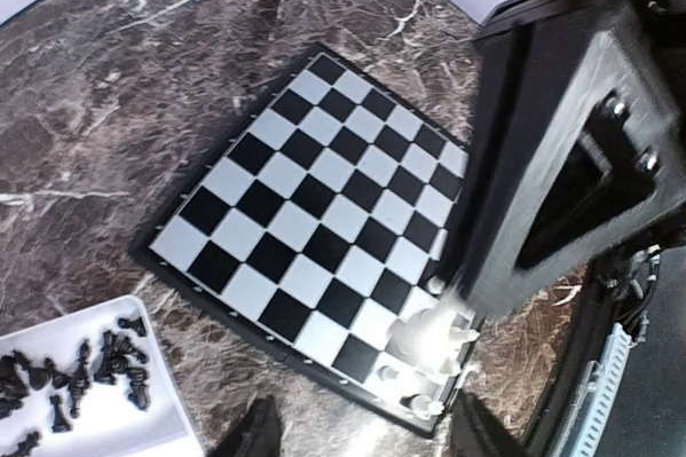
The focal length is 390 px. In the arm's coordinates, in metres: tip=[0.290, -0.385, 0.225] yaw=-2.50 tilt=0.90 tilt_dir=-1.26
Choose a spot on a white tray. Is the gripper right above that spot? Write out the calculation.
White tray: at (120, 442)
Spot straight below the gripper: (261, 383)
Gap right in the picture ≈ -0.106 m
Gap up in the picture ≈ -0.055 m
Picture right, in the arm's axes = (cos(yaw), sin(yaw)) = (cos(-2.50), sin(-2.50)) = (-0.801, -0.598)
Picture up, in the arm's axes = (-sin(yaw), cos(yaw)) = (0.598, -0.801)
Move = gap right × picture right + gap up × picture up = -0.106 × (-0.801, -0.598) + (-0.055) × (0.598, -0.801) = (0.052, 0.107) m
Goal = tip + move = (0.290, -0.385) + (0.052, 0.107) = (0.342, -0.278) m
Length of the move = √(0.052² + 0.107²) = 0.119 m
Lined up (within 0.02 m)? 0.119 ≥ 0.02, so no
